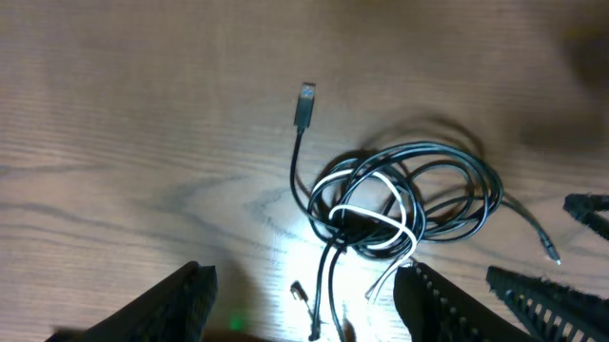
the point at 96,225 z-depth: 33.9cm.
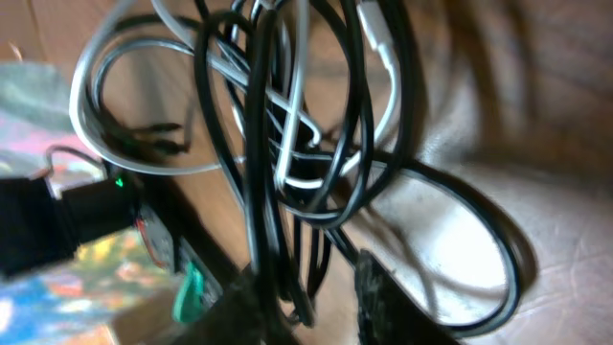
the point at 433,85 z-depth: 10.9cm.
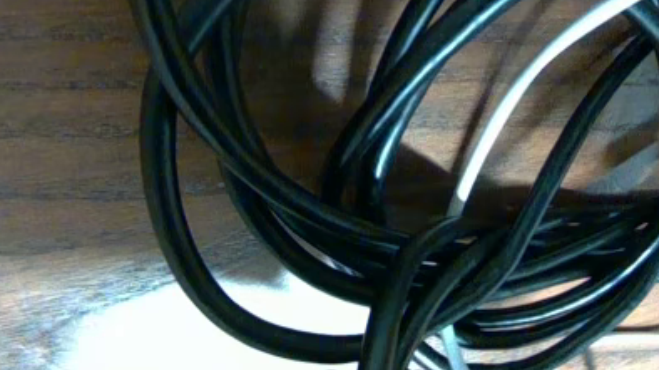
the point at 132,5 z-depth: 7.7cm.
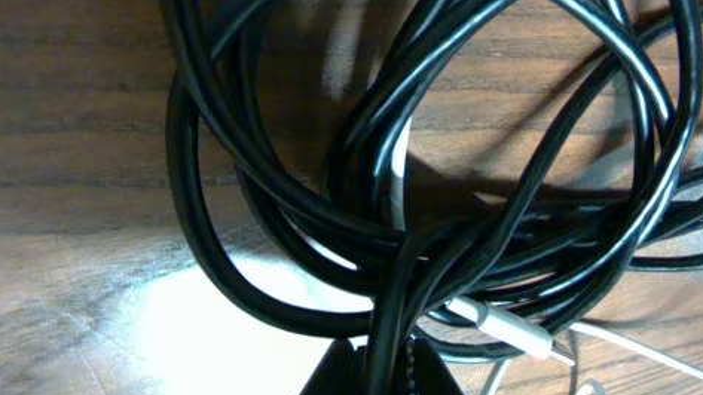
the point at 452,170 z-depth: 11.0cm.
